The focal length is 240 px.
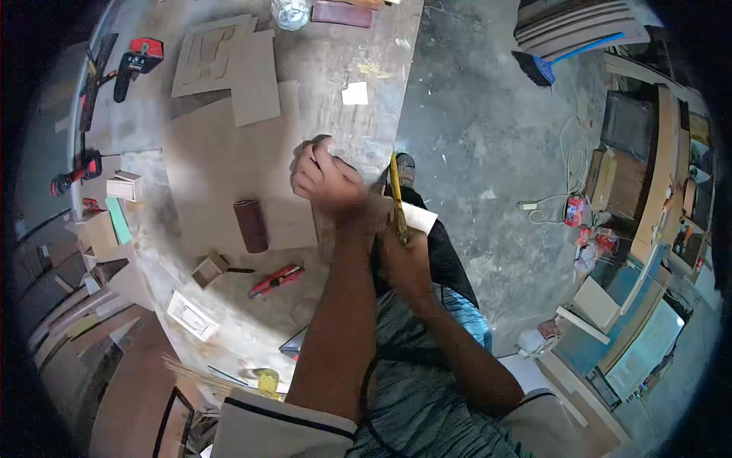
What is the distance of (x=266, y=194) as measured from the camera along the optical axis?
399 millimetres

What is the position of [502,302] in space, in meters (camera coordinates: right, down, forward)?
(1.101, 0.558, 1.696)

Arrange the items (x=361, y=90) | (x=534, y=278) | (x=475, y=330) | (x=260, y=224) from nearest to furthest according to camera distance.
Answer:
(x=361, y=90) → (x=260, y=224) → (x=475, y=330) → (x=534, y=278)

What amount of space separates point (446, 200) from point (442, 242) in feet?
2.196

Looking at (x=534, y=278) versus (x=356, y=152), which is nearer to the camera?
(x=356, y=152)

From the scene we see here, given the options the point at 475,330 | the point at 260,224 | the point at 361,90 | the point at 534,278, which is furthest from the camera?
the point at 534,278

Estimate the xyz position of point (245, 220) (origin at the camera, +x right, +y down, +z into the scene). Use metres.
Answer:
(-0.239, -0.030, 0.399)

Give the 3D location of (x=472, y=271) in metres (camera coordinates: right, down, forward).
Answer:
(0.709, 0.243, 1.532)

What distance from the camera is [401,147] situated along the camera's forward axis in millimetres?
1143

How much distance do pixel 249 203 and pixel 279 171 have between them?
0.260 ft

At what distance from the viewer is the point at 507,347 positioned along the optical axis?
1.883m

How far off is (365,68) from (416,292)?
1.213 ft

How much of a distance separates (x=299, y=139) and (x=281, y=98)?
0.082 metres

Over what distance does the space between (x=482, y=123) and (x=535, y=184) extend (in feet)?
1.903

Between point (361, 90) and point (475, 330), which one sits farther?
point (475, 330)

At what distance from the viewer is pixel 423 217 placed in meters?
0.453

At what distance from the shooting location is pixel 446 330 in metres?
0.316

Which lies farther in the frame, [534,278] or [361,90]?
[534,278]

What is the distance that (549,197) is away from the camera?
1327 mm

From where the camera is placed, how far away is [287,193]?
0.403 metres

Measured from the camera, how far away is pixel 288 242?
446 mm

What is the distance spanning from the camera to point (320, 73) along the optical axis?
0.318 m

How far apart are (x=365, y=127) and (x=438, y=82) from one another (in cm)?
96.3
